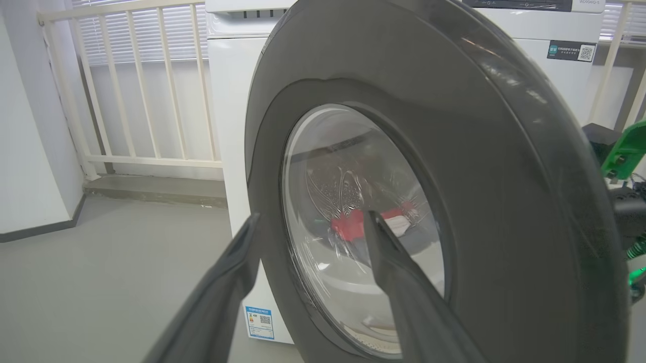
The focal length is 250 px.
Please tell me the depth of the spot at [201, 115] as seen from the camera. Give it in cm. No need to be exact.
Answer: Approximately 127 cm.
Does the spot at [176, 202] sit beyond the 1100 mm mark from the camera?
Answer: yes
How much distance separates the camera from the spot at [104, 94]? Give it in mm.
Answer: 1305 mm or so.
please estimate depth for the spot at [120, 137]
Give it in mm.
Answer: The depth is 1400 mm.
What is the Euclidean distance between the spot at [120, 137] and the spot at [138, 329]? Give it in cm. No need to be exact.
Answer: approx 118 cm
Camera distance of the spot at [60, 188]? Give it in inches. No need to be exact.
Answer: The depth is 46 in.
